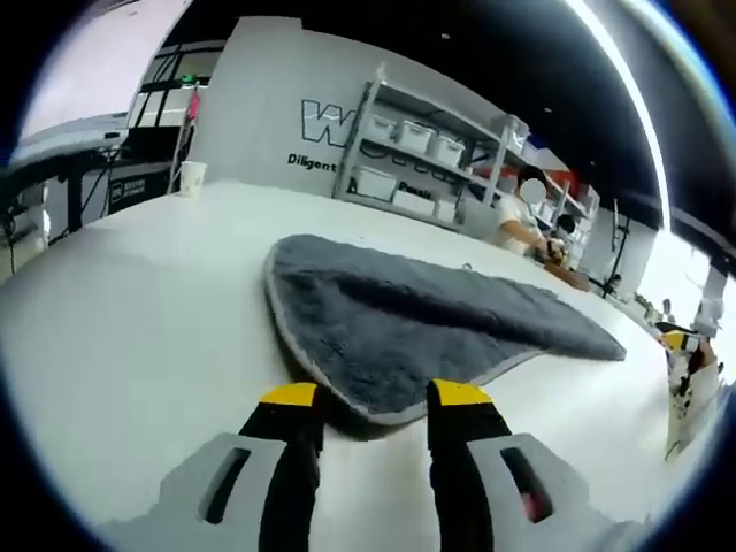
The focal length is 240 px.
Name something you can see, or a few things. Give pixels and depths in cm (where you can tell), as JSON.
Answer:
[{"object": "grey towel", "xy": [414, 329], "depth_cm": 20.1}, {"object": "white table", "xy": [127, 332]}]

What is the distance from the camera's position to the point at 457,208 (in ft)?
9.37

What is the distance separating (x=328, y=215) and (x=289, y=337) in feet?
1.72

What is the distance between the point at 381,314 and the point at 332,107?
106.45 inches

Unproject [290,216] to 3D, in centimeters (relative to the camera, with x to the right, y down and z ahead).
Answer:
(-17.5, -12.6, 48.6)

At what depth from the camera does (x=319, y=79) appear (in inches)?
76.41

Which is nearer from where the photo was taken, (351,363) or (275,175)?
(351,363)

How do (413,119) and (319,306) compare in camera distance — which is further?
(413,119)

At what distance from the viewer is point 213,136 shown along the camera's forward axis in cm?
179.8

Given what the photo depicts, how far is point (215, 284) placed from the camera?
0.599ft

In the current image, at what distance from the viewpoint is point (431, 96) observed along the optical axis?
2.31 meters

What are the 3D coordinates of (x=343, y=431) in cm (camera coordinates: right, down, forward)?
(-1.5, 7.7, 10.3)

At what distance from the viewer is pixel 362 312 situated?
0.20 metres

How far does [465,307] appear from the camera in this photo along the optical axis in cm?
22.4

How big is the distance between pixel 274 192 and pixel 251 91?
2076 mm

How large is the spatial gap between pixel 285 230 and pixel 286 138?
2360 mm

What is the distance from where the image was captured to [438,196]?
9.457ft

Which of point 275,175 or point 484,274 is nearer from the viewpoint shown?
point 484,274
